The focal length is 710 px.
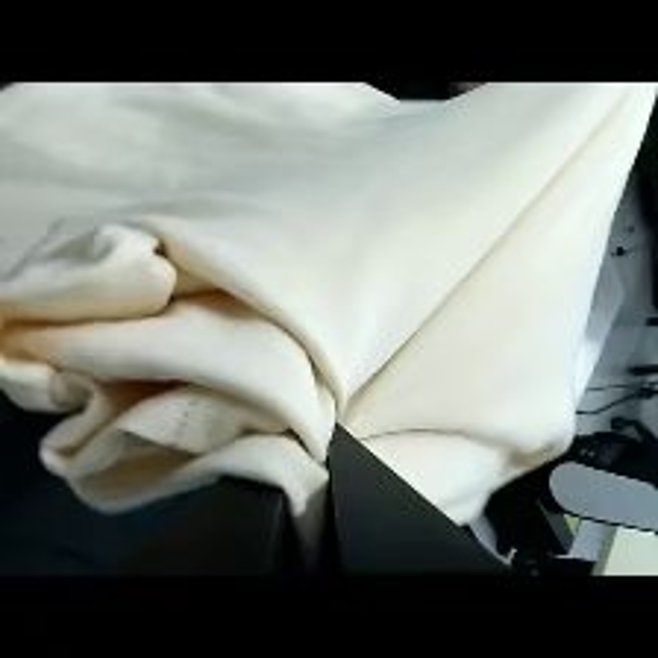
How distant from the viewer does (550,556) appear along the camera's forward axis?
0.727m

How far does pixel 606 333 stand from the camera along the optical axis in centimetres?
93.6

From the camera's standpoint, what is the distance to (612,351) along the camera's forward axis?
0.956 metres

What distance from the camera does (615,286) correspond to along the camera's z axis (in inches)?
37.15

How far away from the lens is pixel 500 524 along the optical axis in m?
0.738

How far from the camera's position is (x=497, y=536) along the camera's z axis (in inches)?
29.17

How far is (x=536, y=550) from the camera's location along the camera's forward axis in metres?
0.731

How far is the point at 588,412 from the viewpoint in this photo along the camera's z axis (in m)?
0.897

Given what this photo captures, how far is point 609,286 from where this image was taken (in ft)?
3.052
